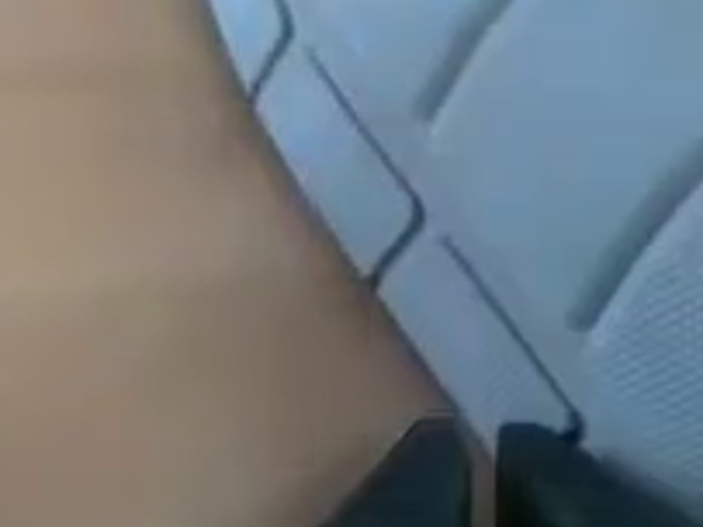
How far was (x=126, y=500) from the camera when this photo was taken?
0.114 m

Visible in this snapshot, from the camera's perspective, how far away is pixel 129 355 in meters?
0.121

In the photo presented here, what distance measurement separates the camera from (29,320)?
0.118 meters

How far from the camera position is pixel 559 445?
0.096 m

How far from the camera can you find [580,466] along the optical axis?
92 mm

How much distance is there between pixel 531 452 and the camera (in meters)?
0.095
